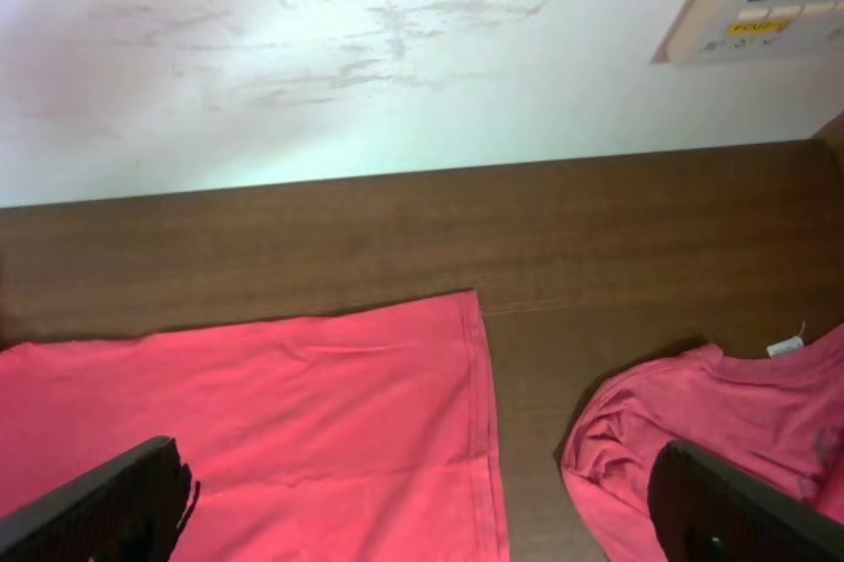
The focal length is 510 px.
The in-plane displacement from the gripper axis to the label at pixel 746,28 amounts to 21.4 centimeters to the right and 8.4 centimeters up.
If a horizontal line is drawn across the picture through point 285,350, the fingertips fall below it.
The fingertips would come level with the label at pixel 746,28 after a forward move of 29.8 centimeters.
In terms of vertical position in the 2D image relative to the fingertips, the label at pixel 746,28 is further up.
